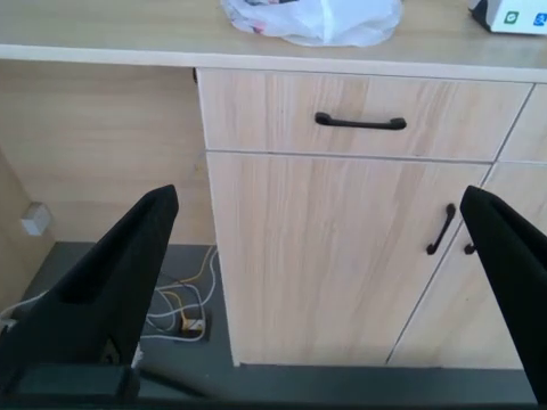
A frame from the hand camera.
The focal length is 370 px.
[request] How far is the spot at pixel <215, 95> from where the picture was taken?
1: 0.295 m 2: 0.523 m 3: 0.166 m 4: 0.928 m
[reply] 2
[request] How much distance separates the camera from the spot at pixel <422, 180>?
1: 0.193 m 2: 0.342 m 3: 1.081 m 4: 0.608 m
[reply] 4
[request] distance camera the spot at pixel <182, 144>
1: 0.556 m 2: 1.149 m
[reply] 2
